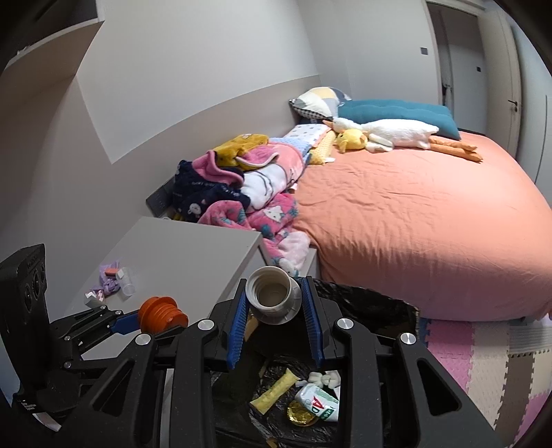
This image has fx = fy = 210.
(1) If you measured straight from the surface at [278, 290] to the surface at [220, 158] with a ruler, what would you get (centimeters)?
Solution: 71.6 centimeters
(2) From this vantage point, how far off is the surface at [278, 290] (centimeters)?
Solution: 11.1 centimeters
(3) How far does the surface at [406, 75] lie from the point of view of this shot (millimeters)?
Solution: 1620 millimeters
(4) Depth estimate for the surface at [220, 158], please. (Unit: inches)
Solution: 28.6 inches
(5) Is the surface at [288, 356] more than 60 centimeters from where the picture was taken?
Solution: no
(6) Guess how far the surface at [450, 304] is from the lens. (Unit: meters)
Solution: 0.611 meters
